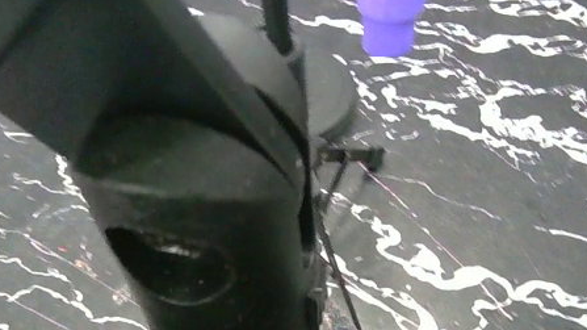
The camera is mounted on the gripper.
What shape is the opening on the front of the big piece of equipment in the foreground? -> Roughly oval
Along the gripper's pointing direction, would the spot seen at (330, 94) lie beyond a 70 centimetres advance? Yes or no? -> No
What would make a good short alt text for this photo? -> Black equipment and a purple object over a marbled surface
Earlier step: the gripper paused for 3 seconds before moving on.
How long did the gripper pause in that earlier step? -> 3 seconds
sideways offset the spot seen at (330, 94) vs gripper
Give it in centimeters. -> 4.3 centimetres to the right
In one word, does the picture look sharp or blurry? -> Blurry
